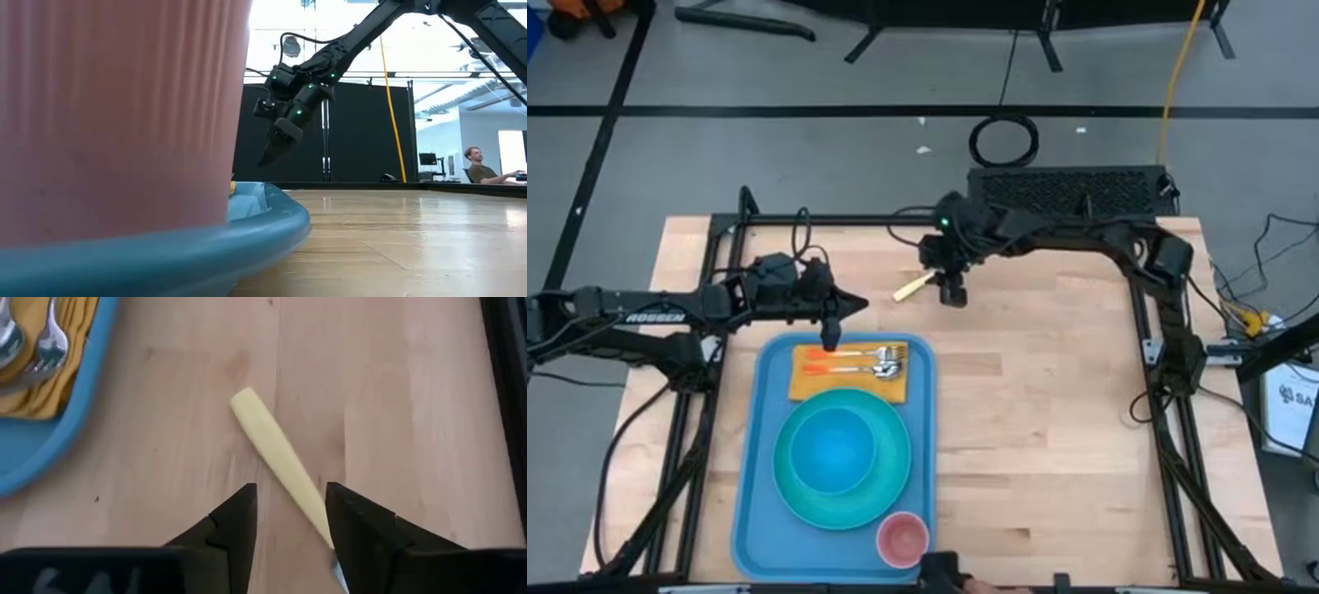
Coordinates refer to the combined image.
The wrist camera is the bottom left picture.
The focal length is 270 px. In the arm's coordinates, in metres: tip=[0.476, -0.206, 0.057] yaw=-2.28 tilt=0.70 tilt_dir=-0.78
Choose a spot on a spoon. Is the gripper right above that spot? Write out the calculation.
Spoon: pixel (10, 334)
Where the gripper would land: (275, 508)
Error right in the picture ≈ -0.168 m
Error up in the picture ≈ 0.100 m
Picture right, in the arm's axes = (cos(yaw), sin(yaw)) = (cos(-2.28), sin(-2.28)) = (-0.651, -0.759)
Picture up, in the arm's axes = (-sin(yaw), cos(yaw)) = (0.759, -0.651)
Move = error right × picture right + error up × picture up = -0.168 × (-0.651, -0.759) + 0.100 × (0.759, -0.651) = (0.185, 0.062) m
Goal = tip + move = (0.476, -0.206) + (0.185, 0.062) = (0.661, -0.144) m
Length of the move = √(0.185² + 0.062²) = 0.195 m
Lined up (within 0.02 m)? 0.195 ≥ 0.02, so no
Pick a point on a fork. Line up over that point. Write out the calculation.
Fork: pixel (52, 346)
Where the gripper would land: (275, 508)
Error right in the picture ≈ -0.142 m
Error up in the picture ≈ 0.094 m
Picture right, in the arm's axes = (cos(yaw), sin(yaw)) = (cos(-2.28), sin(-2.28)) = (-0.651, -0.759)
Picture up, in the arm's axes = (-sin(yaw), cos(yaw)) = (0.759, -0.651)
Move = error right × picture right + error up × picture up = -0.142 × (-0.651, -0.759) + 0.094 × (0.759, -0.651) = (0.164, 0.047) m
Goal = tip + move = (0.476, -0.206) + (0.164, 0.047) = (0.640, -0.159) m
Length of the move = √(0.164² + 0.047²) = 0.171 m
Lined up before the move (within 0.02 m)? 0.171 ≥ 0.02, so no
